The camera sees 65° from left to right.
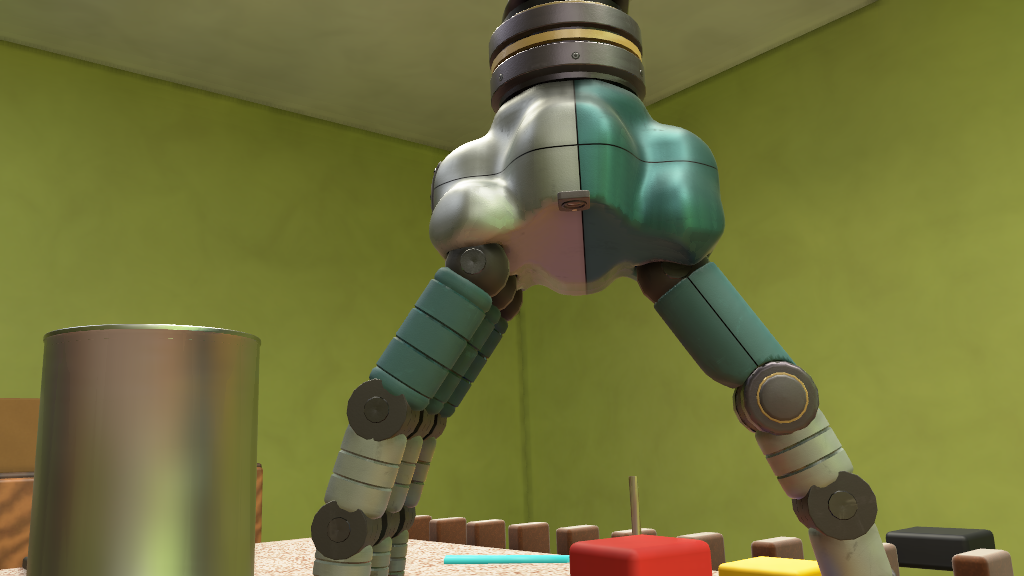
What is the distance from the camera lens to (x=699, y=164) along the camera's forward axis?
39.6cm

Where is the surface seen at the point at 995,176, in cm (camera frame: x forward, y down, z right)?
(349.4, -48.2, 209.0)

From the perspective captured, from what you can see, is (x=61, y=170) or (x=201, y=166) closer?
(x=61, y=170)

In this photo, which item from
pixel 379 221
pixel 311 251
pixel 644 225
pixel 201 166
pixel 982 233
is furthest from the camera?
pixel 379 221

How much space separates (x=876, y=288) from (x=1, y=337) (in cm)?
415.2

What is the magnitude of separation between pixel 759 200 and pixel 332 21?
2424mm

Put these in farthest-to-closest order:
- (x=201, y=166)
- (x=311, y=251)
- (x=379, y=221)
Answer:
(x=379, y=221) → (x=311, y=251) → (x=201, y=166)

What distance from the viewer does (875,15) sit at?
3.993m

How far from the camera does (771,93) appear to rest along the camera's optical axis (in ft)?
14.485

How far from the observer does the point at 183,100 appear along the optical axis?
4.578m

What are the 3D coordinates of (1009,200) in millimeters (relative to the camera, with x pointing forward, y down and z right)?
(3442, -373, 2119)

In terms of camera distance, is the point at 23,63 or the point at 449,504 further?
the point at 449,504

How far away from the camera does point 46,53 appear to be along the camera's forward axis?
4.162 m

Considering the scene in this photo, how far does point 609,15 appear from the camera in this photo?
1.337 feet

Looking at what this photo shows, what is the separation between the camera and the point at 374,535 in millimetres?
368

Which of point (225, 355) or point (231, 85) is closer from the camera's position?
point (225, 355)

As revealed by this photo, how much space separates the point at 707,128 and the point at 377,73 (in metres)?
1.930

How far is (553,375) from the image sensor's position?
5553mm

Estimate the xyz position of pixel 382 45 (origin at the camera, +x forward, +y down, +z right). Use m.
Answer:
(4.241, -1.273, -0.680)

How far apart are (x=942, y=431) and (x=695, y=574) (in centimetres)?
370.6

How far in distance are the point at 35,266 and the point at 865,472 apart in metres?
4.117

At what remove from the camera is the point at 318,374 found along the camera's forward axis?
480.2 cm

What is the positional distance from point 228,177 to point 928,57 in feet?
12.190
